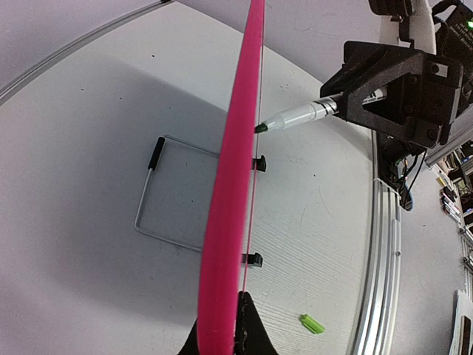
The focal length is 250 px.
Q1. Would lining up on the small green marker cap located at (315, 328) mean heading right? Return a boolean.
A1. true

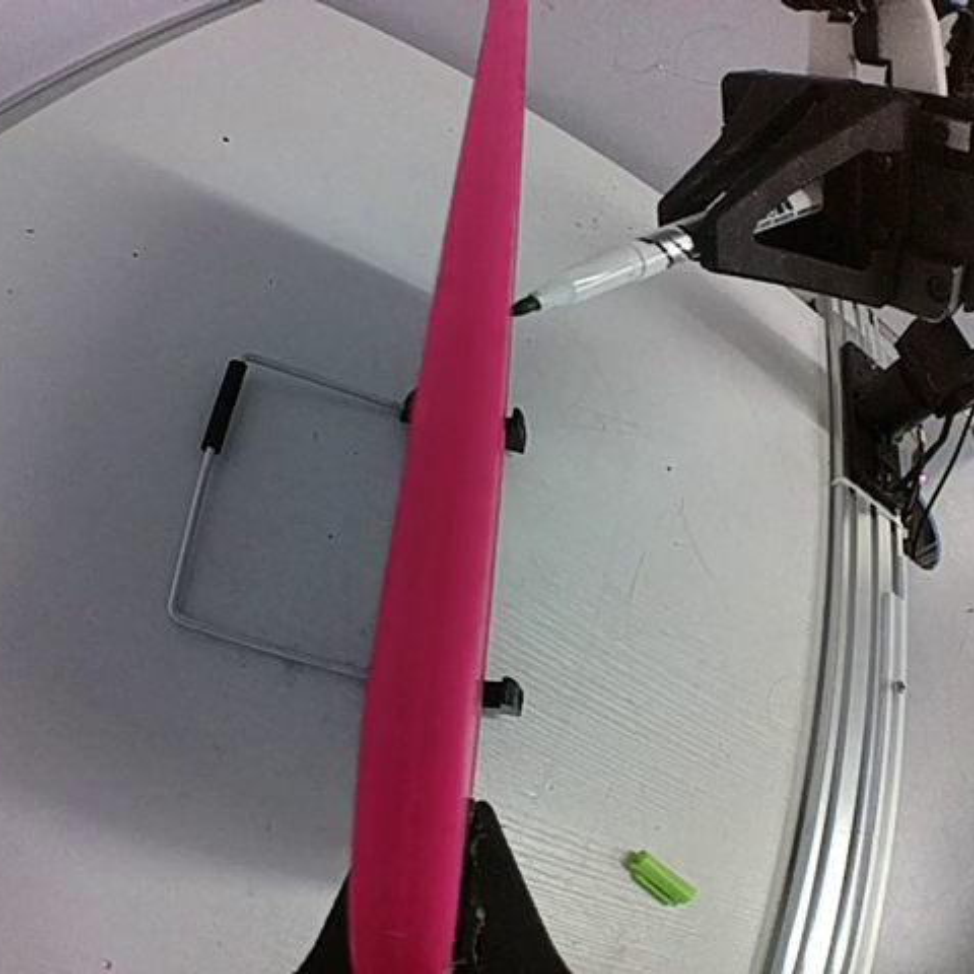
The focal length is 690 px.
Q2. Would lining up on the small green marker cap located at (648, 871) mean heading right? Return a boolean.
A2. true

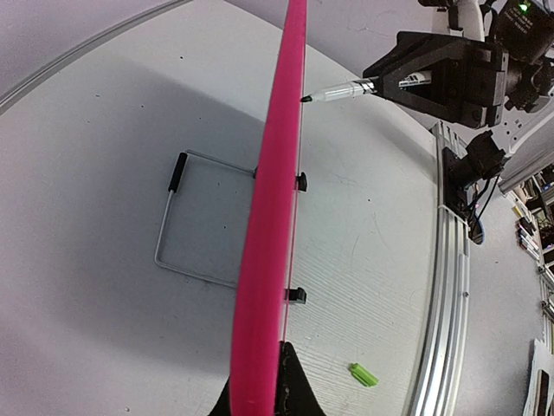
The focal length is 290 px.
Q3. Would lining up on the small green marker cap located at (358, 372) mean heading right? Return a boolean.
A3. true

